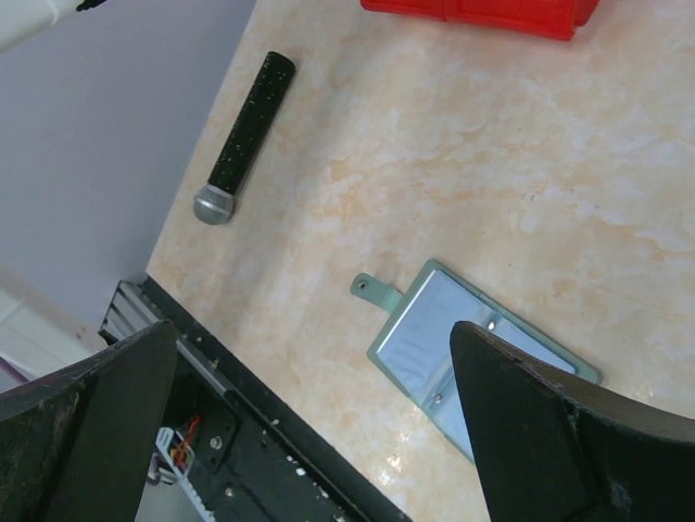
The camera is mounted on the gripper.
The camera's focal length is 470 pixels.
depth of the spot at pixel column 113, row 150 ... 0.699 m
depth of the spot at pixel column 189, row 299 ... 0.634 m
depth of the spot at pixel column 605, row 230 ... 0.330 m
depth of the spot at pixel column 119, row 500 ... 0.103 m
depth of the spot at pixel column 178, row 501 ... 0.536 m
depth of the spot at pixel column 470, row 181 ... 0.405 m
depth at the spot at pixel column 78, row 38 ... 0.620 m
